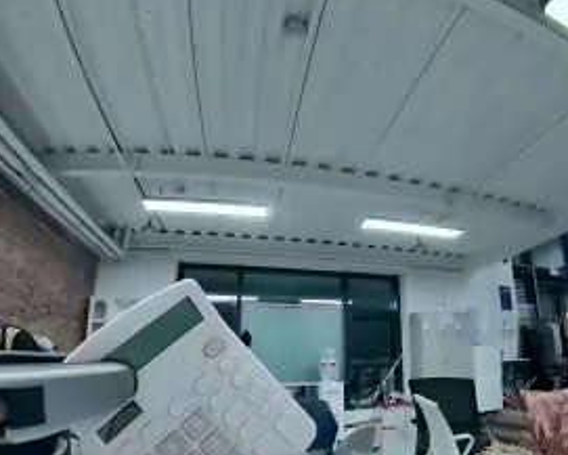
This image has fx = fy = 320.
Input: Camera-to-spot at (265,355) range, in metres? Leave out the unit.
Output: 4.12
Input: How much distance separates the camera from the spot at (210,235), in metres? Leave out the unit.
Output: 4.49
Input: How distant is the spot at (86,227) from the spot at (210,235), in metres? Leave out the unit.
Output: 1.61
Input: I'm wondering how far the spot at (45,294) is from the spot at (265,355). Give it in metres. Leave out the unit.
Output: 2.76
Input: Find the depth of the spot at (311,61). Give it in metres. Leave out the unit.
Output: 1.98
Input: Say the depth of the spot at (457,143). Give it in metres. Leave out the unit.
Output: 2.46
